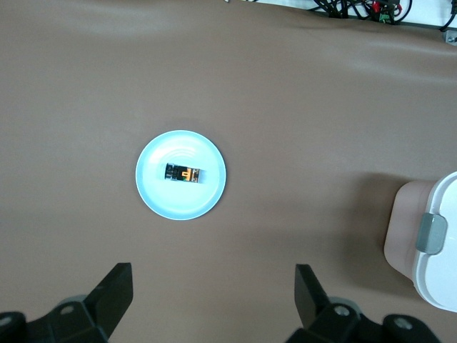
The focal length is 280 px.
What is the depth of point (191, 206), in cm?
58.4
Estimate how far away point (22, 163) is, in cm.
57.9
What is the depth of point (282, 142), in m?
0.594
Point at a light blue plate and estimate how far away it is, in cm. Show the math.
Location: (178, 200)
Endpoints: (136, 175), (226, 175)
Apparent size = 226 - 136 = 90 px
Physical size ≈ 18.6 cm
Distance = focal length * physical size / apparent size = 280 * 18.6 / 90 = 57.9 cm
